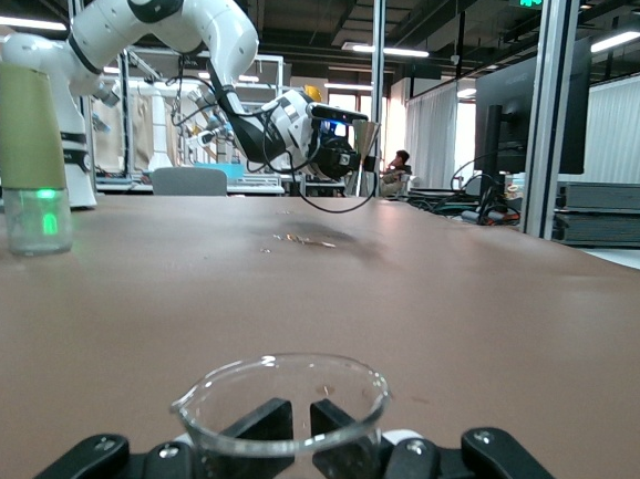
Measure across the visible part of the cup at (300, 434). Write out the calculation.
Real size ≈ 4.9 cm
Edges: (189, 434), (380, 434)
Size in pixels = 380 - 189 = 191 px
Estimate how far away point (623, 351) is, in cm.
30.0
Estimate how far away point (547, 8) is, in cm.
68.5
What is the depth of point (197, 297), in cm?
39.7
